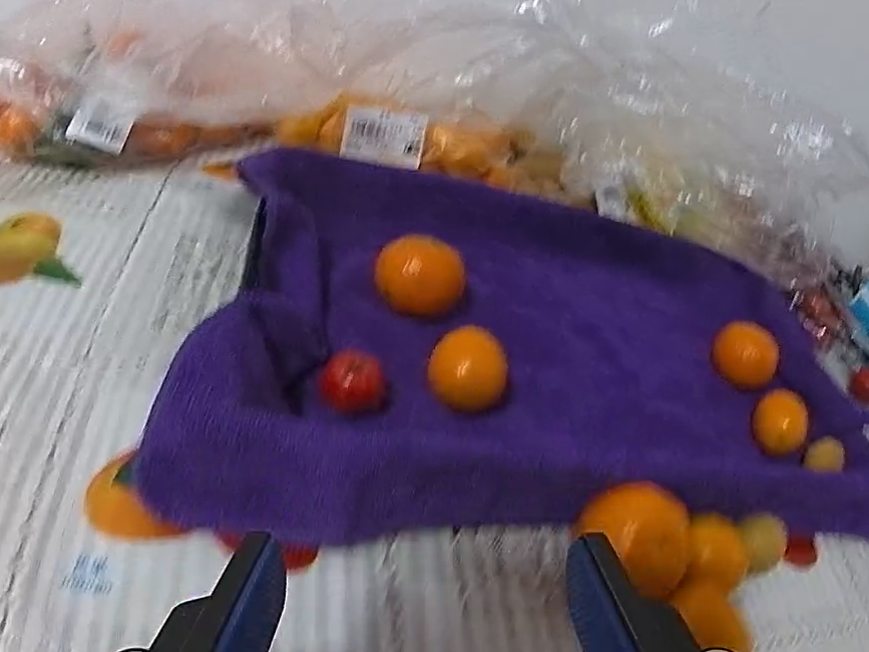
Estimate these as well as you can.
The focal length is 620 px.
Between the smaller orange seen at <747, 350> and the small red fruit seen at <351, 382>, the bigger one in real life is the smaller orange.
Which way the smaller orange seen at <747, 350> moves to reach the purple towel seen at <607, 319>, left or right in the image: left.
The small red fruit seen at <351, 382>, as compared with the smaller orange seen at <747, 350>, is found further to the left in the image.
